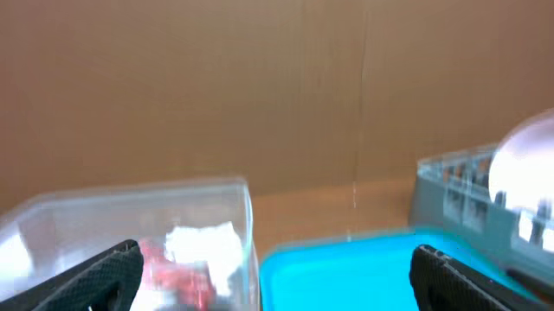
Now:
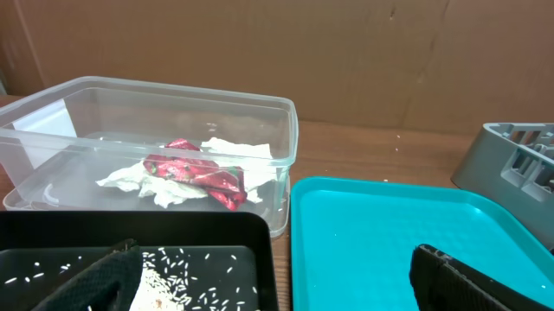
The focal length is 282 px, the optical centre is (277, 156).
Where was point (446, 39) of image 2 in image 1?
[371, 101]
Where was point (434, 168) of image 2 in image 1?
[390, 216]
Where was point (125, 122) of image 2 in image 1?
[85, 232]
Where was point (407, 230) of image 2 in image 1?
[375, 286]
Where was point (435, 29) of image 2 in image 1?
[361, 95]
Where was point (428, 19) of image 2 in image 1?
[353, 88]
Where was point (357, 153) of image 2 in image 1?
[319, 215]
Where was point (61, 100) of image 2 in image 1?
[14, 225]
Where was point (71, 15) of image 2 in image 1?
[23, 136]
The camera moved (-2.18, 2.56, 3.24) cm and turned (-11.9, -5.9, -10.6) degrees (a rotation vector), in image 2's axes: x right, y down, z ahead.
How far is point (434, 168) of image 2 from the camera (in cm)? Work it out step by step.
Same point in image 1: (390, 216)
Lens distortion: small
Without the rotation = (390, 216) rotated by (11.9, 5.9, 10.6) degrees = (413, 181)
Disparity in x = 413 − 434 = -21 px
Pixels from centre = 413 − 277 = 136 px
Depth = (focal length × move right − pixels from centre × move ahead) / disparity = (282 × (-2.18) − 136 × 3.24) / (-21) = (-614.76 − 440.64) / (-21) = -1055.4 / (-21) = 50.3 cm
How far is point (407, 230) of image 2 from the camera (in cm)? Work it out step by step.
Same point in image 1: (375, 286)
Lens distortion: small
Without the rotation = (375, 286) rotated by (11.9, 5.9, 10.6) degrees = (380, 241)
Disparity in x = 380 − 407 = -27 px
Pixels from centre = 380 − 277 = 103 px
Depth = (focal length × move right − pixels from centre × move ahead) / disparity = (282 × (-2.18) − 103 × 3.24) / (-27) = (-614.76 − 333.72) / (-27) = -948.48 / (-27) = 35.1 cm
